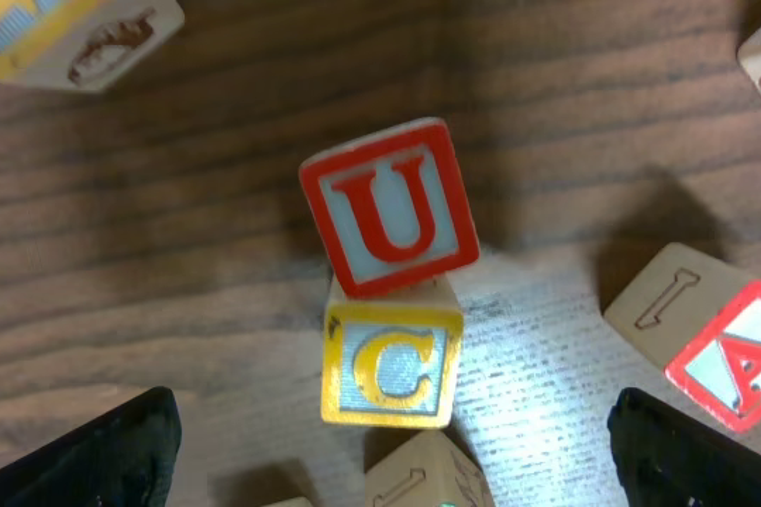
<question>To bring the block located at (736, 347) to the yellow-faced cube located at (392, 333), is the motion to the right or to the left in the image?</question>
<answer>Left</answer>
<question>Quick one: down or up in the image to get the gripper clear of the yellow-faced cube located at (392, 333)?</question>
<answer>Down</answer>
